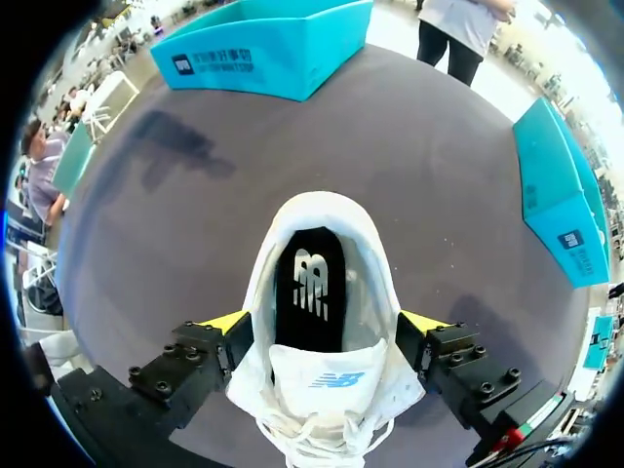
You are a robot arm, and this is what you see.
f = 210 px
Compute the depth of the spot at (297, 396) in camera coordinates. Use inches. Its depth is about 4.4 inches.
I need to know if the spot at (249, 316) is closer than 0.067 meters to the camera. no
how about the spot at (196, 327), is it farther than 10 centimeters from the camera no
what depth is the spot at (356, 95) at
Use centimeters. Its depth is about 26.2 centimeters.
